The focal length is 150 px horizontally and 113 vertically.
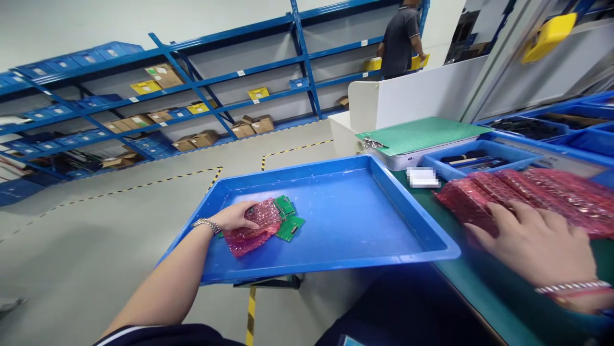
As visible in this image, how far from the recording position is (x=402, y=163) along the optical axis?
46.1 cm

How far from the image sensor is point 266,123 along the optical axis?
9.851ft

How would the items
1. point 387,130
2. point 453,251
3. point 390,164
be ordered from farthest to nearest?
point 387,130 → point 390,164 → point 453,251

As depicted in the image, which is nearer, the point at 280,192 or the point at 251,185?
the point at 280,192

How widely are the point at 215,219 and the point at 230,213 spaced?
31 mm

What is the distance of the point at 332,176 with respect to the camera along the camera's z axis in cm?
51.8

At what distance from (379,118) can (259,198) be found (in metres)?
0.555

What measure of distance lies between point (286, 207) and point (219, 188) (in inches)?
10.80

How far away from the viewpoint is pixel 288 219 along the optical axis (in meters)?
0.409

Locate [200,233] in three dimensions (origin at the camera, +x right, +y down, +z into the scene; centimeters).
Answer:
(-20.4, 14.7, 27.9)

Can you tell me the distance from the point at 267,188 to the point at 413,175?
18.60 inches

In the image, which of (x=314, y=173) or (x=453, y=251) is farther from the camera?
(x=314, y=173)

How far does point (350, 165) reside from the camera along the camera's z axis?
1.682 feet

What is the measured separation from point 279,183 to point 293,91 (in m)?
2.864

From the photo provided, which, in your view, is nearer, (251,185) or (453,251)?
(453,251)

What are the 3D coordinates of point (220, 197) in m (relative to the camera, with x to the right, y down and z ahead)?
(-0.311, 0.106, 0.523)

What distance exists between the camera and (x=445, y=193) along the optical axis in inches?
13.72

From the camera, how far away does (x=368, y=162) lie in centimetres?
49.3

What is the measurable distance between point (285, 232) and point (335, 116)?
93.2 cm

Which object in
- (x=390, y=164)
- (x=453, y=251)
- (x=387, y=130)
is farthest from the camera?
(x=387, y=130)

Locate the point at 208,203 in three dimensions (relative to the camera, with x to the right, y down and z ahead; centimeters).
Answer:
(-31.4, 12.0, 46.5)

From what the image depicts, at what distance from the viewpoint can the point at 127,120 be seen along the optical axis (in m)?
2.726

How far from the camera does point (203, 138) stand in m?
3.002
